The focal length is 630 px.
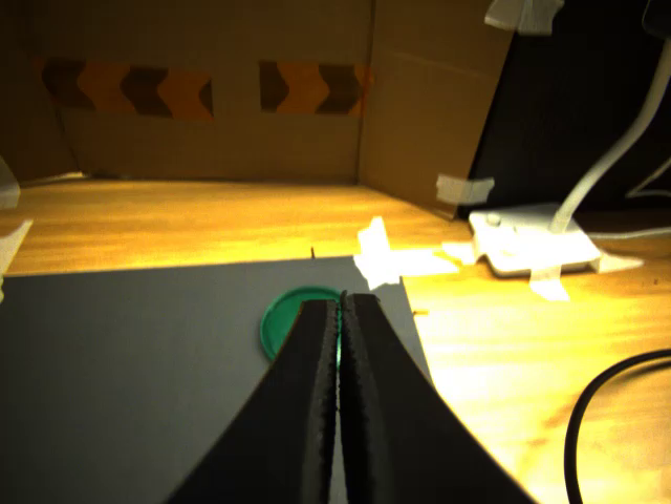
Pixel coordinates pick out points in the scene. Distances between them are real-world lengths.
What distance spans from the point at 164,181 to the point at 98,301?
207mm

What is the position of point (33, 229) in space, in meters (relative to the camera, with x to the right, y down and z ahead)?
(-0.309, -0.023, 0.653)

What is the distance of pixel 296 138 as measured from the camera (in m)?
0.70

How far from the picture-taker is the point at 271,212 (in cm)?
69.6

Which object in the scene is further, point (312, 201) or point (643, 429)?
point (312, 201)

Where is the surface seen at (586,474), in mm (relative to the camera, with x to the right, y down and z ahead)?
(184, 163, 473)

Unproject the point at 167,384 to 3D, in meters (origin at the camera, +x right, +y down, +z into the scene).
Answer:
(-0.134, 0.105, 0.505)

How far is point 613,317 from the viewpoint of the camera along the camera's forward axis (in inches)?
23.50

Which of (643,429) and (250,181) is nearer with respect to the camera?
(643,429)

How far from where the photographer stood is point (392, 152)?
69.0cm

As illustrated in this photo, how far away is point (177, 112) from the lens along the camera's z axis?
0.67 meters

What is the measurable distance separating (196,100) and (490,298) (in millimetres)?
356

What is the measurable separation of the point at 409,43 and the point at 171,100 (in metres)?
0.25

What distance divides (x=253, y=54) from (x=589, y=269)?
1.306 feet

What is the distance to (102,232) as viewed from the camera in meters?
0.66

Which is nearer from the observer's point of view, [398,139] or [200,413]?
[200,413]

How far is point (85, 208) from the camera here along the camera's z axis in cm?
68.4

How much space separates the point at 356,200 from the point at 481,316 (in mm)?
212

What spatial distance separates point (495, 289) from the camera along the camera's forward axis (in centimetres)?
61.9

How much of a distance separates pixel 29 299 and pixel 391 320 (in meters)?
0.32

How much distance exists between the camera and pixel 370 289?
608 mm
